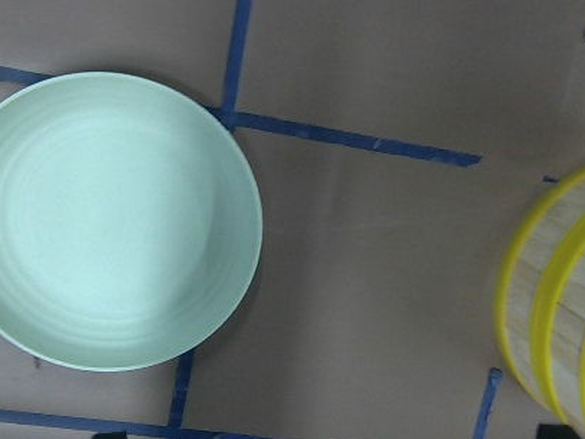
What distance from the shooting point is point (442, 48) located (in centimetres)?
45.4

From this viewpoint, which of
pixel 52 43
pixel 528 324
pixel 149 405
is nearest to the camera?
pixel 52 43

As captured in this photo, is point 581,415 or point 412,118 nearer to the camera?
point 581,415

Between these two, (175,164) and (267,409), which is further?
(267,409)

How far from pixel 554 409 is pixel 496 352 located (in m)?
0.082

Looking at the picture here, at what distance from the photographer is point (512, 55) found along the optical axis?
46.3 centimetres

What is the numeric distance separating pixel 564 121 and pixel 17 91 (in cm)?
37.6

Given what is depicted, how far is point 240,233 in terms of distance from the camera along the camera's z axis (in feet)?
1.487

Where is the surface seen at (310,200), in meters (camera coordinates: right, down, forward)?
(0.013, -0.014, 0.473)

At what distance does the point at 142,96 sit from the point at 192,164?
54mm

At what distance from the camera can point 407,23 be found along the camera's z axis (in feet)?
1.463

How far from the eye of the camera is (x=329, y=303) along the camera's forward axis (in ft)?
1.632

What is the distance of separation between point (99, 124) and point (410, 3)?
21.9 cm

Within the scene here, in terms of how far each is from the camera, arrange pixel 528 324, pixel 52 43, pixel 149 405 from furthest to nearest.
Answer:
pixel 149 405 → pixel 528 324 → pixel 52 43

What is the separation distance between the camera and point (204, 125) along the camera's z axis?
0.433 meters

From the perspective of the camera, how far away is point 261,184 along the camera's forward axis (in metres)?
0.464

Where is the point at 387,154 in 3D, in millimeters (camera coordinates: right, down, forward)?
(67, -46, 471)

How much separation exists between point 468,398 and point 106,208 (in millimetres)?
318

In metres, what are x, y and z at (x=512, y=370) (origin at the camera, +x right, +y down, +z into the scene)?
(0.168, 0.116, 0.516)

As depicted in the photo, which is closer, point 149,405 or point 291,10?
point 291,10

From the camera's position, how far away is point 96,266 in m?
0.455

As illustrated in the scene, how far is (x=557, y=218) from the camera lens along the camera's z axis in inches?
18.02

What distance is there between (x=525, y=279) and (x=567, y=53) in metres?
0.160
